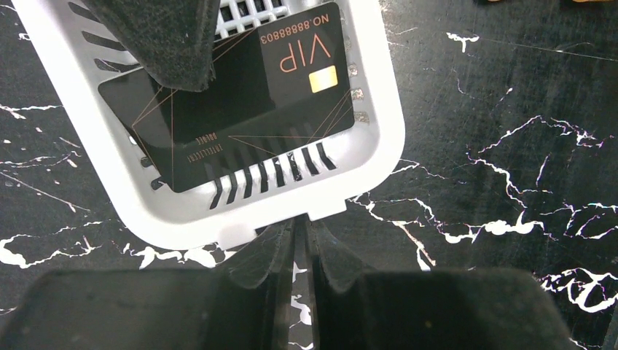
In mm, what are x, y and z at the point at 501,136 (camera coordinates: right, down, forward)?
(103, -21, 162)

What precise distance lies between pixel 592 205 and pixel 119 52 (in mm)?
252

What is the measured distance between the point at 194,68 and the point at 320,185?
58 mm

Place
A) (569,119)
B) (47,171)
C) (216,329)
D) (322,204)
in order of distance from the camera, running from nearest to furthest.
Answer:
1. (216,329)
2. (322,204)
3. (47,171)
4. (569,119)

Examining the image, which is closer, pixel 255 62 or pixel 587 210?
pixel 255 62

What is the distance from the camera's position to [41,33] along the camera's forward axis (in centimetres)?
9.6

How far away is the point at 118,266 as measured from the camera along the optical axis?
6.14 inches

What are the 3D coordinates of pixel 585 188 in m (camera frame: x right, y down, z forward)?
(0.157, 0.006, 0.173)

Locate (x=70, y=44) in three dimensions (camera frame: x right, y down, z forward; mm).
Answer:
(-75, -43, 100)

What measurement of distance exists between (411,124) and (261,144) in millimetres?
75

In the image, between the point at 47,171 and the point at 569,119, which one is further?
the point at 569,119

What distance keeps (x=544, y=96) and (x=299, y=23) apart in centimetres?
13.2

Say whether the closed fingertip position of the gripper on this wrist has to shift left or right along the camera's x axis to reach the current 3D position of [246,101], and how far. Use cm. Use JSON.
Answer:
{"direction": "left", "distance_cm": 2.1}

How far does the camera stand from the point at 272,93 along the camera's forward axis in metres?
0.131

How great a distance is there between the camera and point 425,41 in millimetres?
148

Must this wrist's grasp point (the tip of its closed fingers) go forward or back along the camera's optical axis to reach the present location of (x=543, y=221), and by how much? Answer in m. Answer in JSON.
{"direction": "forward", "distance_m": 0.026}

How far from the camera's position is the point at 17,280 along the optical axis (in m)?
0.152

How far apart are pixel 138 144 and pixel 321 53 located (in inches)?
3.21

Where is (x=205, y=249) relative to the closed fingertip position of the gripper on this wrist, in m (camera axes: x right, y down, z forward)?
(-0.047, 0.018, 0.009)

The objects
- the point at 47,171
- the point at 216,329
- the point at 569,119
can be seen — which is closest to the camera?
the point at 216,329

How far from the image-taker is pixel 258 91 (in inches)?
5.13

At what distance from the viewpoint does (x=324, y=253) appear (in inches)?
3.52

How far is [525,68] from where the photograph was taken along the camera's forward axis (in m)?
0.156

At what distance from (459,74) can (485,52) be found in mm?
17

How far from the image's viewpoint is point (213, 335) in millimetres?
38

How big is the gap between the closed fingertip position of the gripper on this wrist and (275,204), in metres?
0.034
